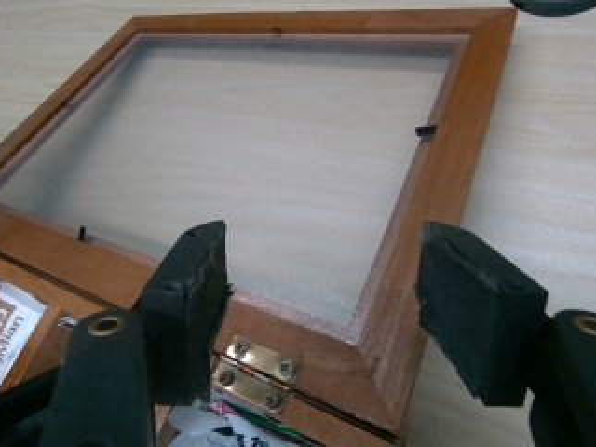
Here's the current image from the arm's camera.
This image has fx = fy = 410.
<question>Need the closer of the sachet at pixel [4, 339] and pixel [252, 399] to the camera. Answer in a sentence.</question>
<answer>Looking at the sachet at pixel [4, 339] and pixel [252, 399], the camera sits closer to pixel [252, 399].</answer>
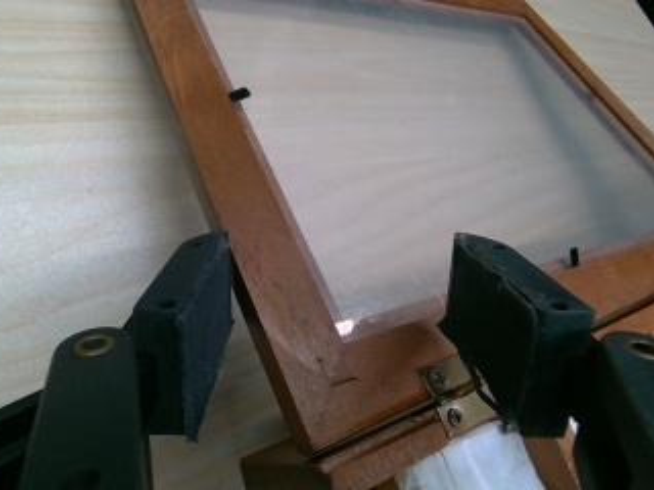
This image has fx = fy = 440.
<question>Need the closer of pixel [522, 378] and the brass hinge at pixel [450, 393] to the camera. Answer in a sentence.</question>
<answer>Looking at pixel [522, 378] and the brass hinge at pixel [450, 393], the camera sits closer to pixel [522, 378].</answer>
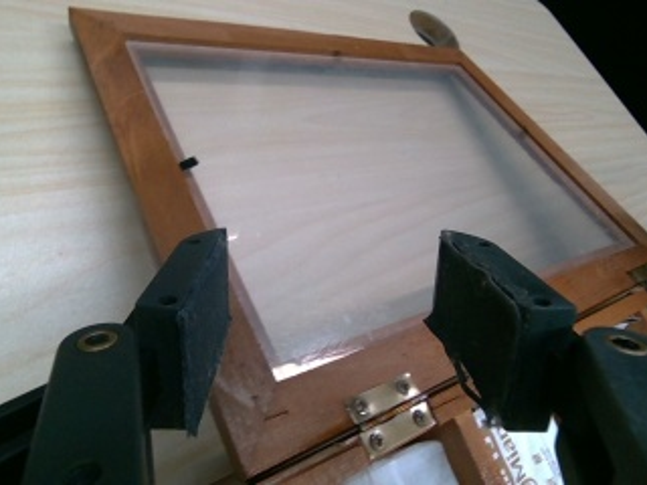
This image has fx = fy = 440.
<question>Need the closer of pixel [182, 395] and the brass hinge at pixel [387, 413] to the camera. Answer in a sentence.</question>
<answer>Looking at pixel [182, 395] and the brass hinge at pixel [387, 413], the camera sits closer to pixel [182, 395].</answer>
